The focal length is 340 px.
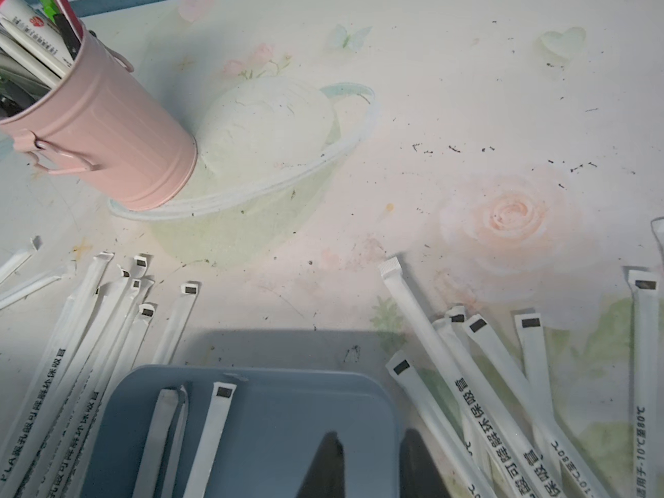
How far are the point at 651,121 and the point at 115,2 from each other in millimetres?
706

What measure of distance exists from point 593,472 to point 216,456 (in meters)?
0.228

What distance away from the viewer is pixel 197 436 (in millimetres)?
248

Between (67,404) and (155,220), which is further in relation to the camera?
(155,220)

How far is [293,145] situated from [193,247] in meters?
0.125

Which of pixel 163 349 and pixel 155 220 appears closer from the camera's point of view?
pixel 163 349

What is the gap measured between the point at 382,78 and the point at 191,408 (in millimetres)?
308

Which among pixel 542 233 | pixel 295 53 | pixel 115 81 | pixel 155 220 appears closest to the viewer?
pixel 542 233

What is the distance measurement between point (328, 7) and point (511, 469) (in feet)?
1.433

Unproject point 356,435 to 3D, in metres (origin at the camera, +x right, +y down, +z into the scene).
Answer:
(0.016, 0.109, 0.217)

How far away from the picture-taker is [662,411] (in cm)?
17.5

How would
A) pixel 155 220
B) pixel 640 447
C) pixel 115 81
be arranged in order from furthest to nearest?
pixel 155 220 > pixel 115 81 > pixel 640 447

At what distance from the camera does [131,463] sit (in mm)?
245

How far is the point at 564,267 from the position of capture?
0.714 feet

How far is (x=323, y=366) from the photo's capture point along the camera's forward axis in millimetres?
242

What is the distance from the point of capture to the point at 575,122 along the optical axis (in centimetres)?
25.3

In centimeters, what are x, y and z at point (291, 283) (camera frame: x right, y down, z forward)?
(-3.0, 2.5, 27.5)

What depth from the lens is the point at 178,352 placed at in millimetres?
283

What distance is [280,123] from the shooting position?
345 millimetres

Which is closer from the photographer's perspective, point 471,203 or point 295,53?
point 471,203

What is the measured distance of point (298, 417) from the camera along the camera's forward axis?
0.762 ft

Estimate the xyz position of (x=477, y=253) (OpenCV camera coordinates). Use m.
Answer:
(0.105, 0.003, 0.239)

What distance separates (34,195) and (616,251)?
0.561 meters
